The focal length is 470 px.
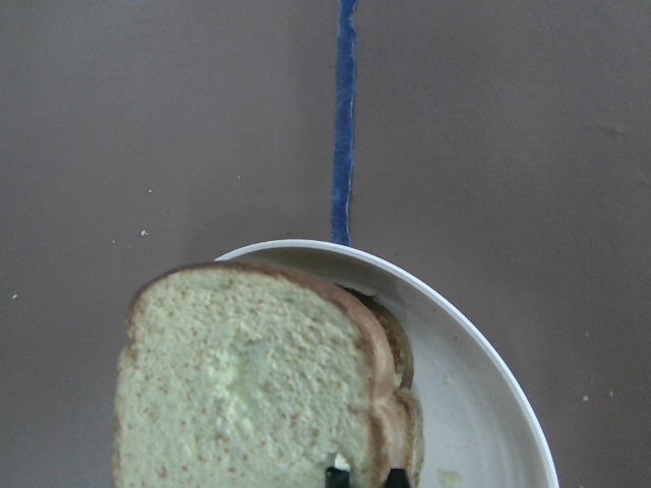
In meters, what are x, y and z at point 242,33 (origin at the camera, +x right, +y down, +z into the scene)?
(-0.044, -0.109, 0.244)

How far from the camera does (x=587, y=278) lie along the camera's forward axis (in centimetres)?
17.6

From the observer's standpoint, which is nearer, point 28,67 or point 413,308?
point 413,308

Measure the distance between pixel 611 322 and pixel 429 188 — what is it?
3.35 inches

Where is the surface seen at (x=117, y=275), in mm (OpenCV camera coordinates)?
(-124, 19, 280)

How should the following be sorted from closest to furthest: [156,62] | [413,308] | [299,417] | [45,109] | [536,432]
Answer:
1. [299,417]
2. [536,432]
3. [413,308]
4. [156,62]
5. [45,109]

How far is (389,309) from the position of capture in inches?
7.78

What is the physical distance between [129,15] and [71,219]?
12.9cm

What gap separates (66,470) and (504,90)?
0.331 m

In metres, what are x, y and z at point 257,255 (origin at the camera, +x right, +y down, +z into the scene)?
(-0.031, 0.006, 0.214)

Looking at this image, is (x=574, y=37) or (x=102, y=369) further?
(x=102, y=369)

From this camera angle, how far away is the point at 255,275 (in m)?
0.146

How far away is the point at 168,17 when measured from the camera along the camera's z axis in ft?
0.869

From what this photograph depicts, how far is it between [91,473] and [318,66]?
10.75 inches

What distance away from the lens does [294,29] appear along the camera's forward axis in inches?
9.07

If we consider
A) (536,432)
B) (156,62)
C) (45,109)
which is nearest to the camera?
(536,432)

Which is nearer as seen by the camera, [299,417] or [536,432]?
[299,417]

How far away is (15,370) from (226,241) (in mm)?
198

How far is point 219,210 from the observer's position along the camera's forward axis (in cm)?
24.8

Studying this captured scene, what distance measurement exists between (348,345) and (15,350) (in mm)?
289

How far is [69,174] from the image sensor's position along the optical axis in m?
0.299

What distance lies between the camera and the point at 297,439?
137mm

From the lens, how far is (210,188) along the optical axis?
0.251m
